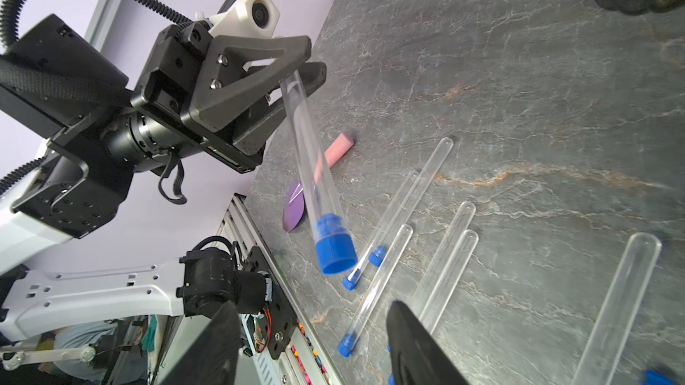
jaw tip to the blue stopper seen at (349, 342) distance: 27 centimeters
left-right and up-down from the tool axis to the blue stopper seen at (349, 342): 4 centimeters right / 23 centimeters down
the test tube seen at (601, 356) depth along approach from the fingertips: 5 centimeters
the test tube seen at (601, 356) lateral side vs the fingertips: right
